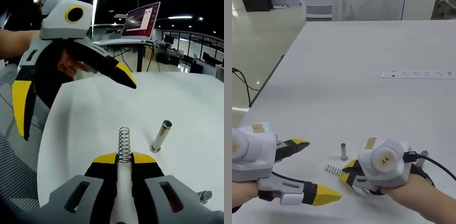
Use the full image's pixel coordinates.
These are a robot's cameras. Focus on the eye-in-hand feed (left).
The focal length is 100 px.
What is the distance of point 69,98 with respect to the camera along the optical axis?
0.890ft

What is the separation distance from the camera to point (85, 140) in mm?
158

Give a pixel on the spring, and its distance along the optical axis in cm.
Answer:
[124,139], 15.5 cm

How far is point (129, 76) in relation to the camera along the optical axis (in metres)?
0.15

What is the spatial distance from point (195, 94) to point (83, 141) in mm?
381

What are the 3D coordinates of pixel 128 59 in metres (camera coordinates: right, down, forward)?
(0.593, -2.054, 3.445)

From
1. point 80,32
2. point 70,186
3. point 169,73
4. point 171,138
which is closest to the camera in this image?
point 70,186

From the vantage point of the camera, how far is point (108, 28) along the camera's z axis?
379.7 cm

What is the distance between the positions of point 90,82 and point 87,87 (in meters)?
0.04

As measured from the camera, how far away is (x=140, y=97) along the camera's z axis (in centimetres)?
25.0

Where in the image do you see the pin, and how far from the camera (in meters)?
[160,135], 0.110 meters

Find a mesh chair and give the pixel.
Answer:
(0, 140)

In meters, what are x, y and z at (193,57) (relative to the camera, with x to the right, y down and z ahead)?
(3.812, -2.631, 2.963)

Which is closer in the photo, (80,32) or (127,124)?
(80,32)

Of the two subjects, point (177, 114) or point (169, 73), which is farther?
point (169, 73)

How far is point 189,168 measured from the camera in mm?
96

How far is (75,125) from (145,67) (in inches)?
137.41

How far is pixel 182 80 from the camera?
363 millimetres

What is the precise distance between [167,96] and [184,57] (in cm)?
521.6

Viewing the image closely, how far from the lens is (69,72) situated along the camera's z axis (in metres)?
0.18
